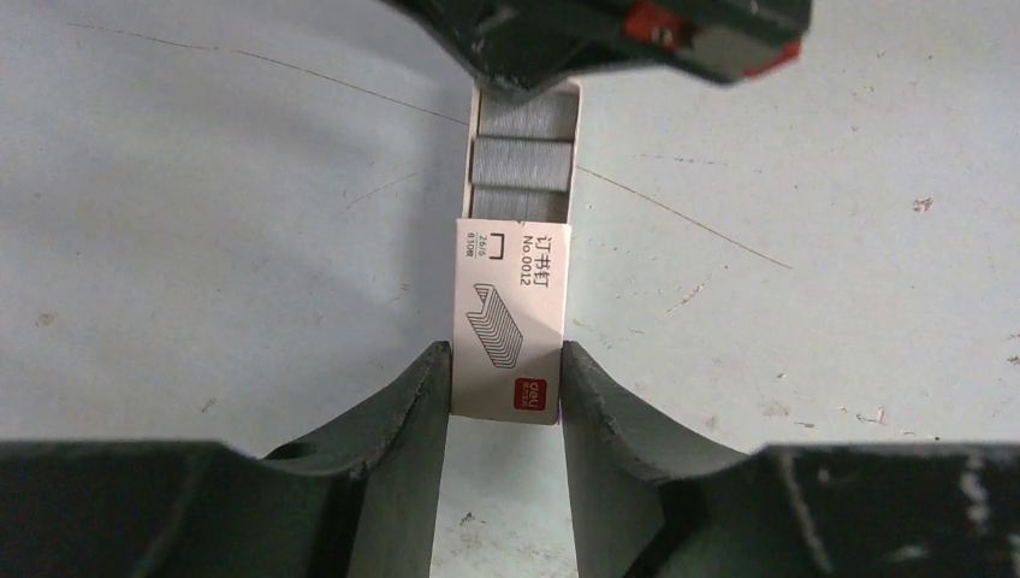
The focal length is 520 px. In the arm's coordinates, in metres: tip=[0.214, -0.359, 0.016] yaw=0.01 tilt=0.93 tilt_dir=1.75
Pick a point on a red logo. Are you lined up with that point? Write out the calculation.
Red logo: at (529, 388)
Where the gripper would land if lowered vertically: (505, 351)
Error right in the picture ≈ 0.009 m
Error up in the picture ≈ -0.009 m
Picture right, in the arm's axes = (cos(yaw), sin(yaw)) = (cos(0.01), sin(0.01)) = (1.000, 0.010)
Picture up, in the arm's axes = (-sin(yaw), cos(yaw)) = (-0.010, 1.000)
Move = error right × picture right + error up × picture up = 0.009 × (1.000, 0.010) + (-0.009) × (-0.010, 1.000) = (0.009, -0.009) m
Goal = tip + move = (0.214, -0.359) + (0.009, -0.009) = (0.223, -0.368) m
Distance to move = √(0.009² + (-0.009)²) = 0.013 m
Lined up (within 0.02 m)? 0.013 < 0.02, so yes
